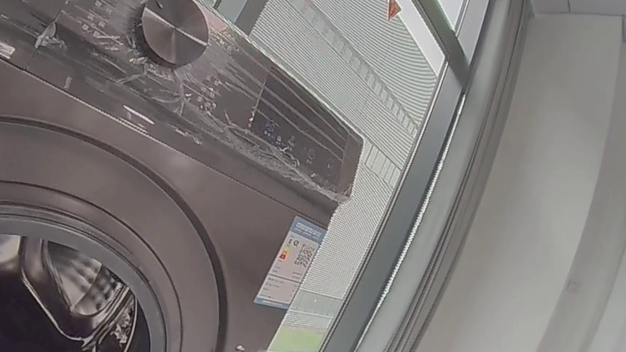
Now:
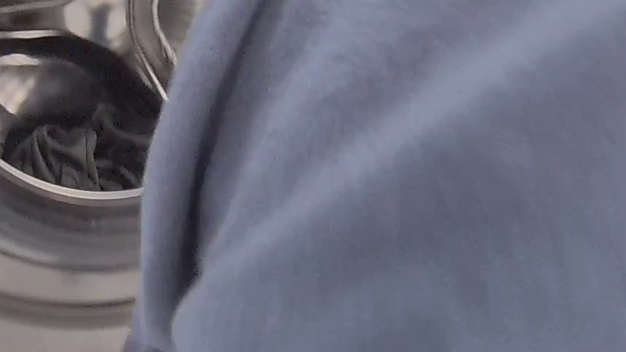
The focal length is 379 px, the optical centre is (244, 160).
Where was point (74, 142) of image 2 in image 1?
out of view
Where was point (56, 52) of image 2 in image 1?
out of view
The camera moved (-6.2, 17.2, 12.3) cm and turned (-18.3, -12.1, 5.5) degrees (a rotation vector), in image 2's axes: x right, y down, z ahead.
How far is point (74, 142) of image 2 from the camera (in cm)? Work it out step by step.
In image 1: out of view, so can't triangulate
Depth: about 36.5 cm
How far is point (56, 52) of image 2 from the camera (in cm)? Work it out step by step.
In image 1: out of view, so can't triangulate
Depth: about 45.0 cm
